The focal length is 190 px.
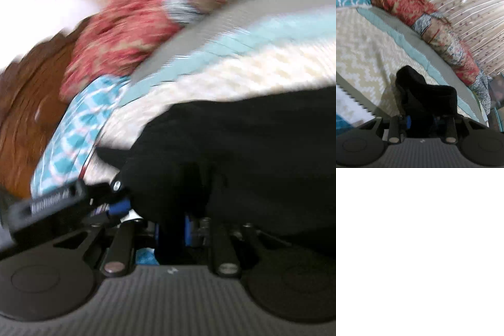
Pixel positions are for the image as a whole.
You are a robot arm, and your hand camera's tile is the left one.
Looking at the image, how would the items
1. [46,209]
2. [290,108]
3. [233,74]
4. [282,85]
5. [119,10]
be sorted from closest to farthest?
[46,209] → [290,108] → [282,85] → [233,74] → [119,10]

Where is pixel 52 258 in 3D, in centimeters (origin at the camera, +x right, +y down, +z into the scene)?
(-4.3, 3.4, 5.7)

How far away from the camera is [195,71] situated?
331 mm

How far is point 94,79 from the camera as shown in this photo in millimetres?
719

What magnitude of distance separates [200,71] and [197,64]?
0.121ft

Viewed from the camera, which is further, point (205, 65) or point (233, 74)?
point (205, 65)

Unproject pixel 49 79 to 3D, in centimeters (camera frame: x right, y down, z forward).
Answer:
(-61.1, -45.1, 78.2)

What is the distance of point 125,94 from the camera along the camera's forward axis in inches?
24.09

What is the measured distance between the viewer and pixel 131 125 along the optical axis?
0.43m

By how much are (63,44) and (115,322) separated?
4.001 feet

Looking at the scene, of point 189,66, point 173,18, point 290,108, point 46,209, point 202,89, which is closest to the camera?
point 46,209

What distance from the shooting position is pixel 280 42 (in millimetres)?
197

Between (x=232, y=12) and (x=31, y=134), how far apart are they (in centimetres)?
93.3

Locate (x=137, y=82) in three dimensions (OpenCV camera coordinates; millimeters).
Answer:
(-101, -276, 577)

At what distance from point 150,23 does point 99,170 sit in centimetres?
48.3

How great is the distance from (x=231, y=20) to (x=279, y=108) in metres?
0.30

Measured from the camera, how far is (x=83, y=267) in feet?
0.18

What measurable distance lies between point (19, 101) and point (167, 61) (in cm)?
76.1

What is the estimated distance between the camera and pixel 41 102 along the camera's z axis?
768mm

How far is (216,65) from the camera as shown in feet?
0.93

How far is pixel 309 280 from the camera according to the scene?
4.2 cm

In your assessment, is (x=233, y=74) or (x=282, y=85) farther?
(x=233, y=74)
